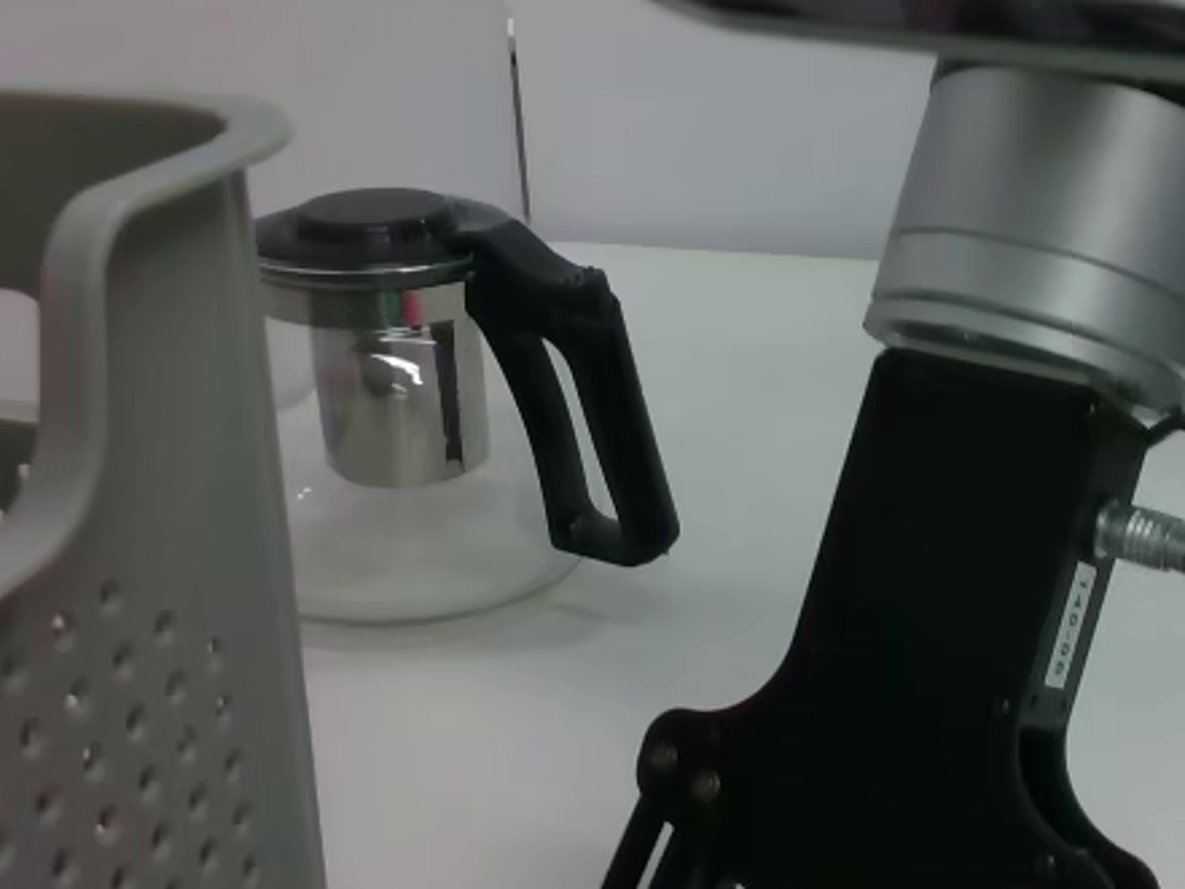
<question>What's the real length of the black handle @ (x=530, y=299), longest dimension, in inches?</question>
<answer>4.2 inches.</answer>
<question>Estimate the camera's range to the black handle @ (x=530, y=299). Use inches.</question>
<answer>18.4 inches.</answer>
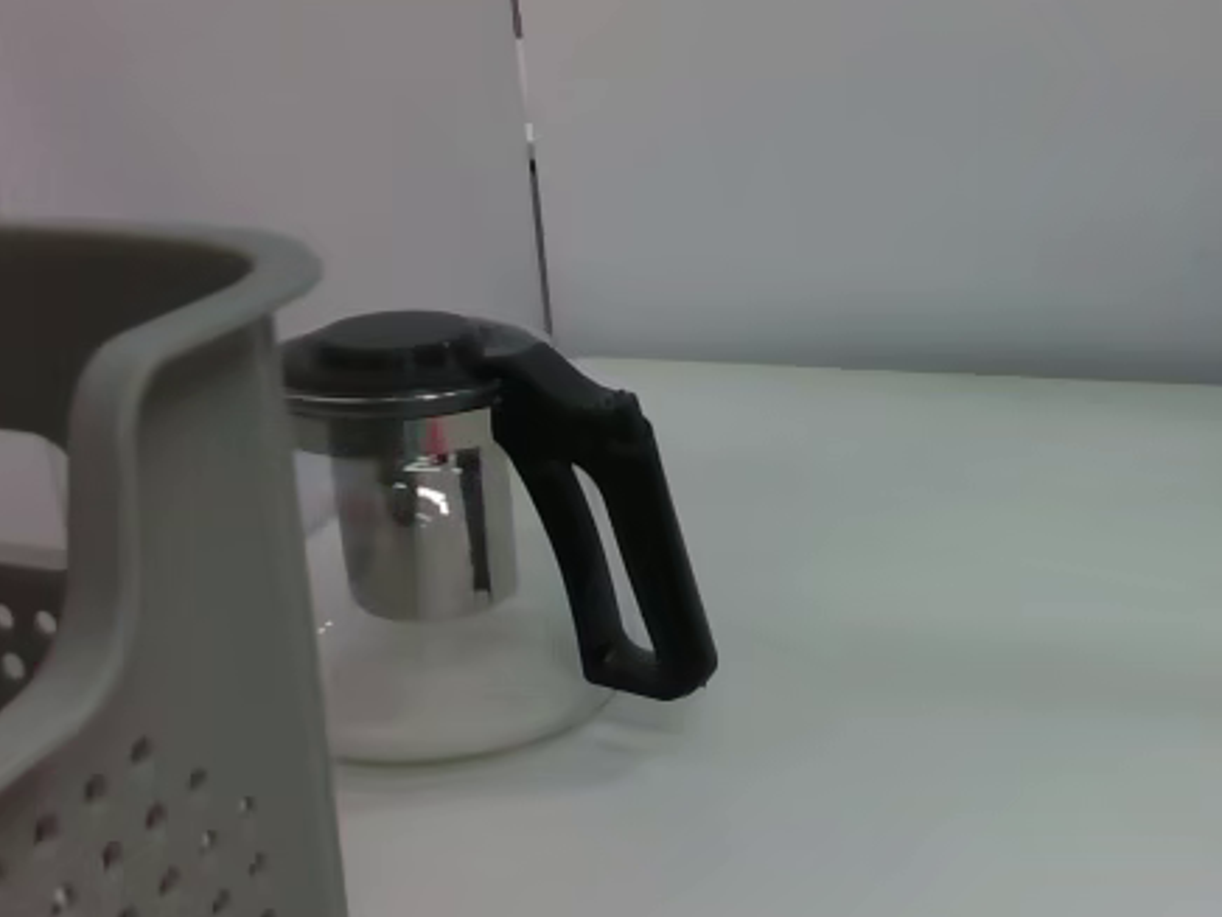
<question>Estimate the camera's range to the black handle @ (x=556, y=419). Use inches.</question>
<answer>18.4 inches.</answer>
